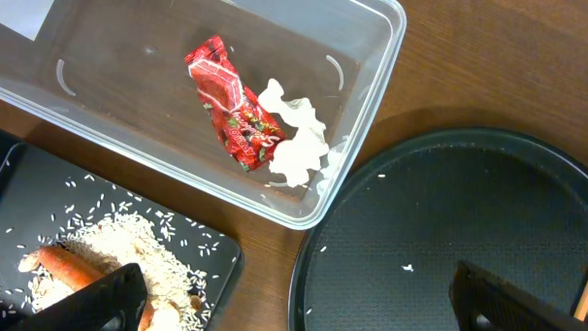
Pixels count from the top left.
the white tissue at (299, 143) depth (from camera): 29 centimetres
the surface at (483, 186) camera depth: 32 centimetres
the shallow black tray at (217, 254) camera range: 31 centimetres
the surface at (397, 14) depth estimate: 23 centimetres
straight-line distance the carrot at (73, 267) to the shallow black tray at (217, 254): 13 centimetres
